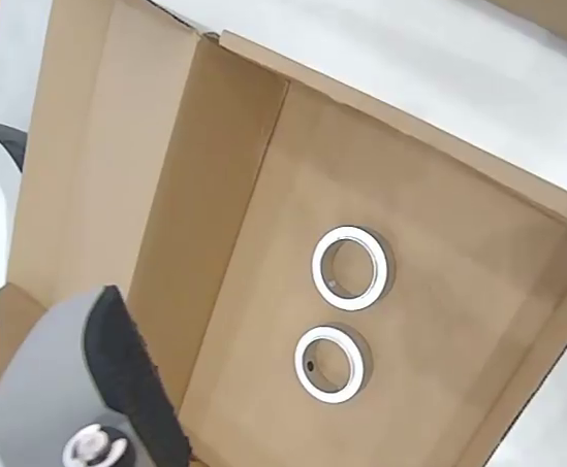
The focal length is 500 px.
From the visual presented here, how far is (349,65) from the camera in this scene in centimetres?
30.0

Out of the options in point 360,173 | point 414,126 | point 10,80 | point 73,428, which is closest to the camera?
point 73,428

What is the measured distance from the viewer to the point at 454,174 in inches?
10.31

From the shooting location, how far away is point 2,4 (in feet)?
5.744

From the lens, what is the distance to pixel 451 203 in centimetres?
26.3

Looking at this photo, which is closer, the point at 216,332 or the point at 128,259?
the point at 128,259

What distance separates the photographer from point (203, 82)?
29.2cm

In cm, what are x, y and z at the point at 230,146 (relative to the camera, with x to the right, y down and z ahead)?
(-3.1, -5.1, 32.0)

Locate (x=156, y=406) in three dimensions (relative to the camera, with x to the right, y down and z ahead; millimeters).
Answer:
(-25, 34, 98)

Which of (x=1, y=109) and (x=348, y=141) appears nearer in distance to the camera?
(x=348, y=141)

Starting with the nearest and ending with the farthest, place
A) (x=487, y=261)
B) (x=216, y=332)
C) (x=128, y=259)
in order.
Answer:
(x=487, y=261) → (x=128, y=259) → (x=216, y=332)

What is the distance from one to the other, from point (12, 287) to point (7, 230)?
0.796 meters

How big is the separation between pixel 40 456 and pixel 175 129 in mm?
231

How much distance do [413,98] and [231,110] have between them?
105 mm

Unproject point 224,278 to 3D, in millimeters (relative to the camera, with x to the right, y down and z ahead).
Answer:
(-41, 33, 363)

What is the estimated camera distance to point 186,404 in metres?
0.394

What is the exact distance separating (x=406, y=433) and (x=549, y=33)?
0.232 meters

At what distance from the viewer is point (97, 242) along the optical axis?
0.474 meters

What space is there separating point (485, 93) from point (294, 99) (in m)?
0.116

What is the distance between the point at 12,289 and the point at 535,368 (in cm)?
52.3

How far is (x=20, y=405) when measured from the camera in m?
0.085

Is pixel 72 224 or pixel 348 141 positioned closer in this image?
pixel 348 141

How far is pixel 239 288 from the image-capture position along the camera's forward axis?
1.167 ft
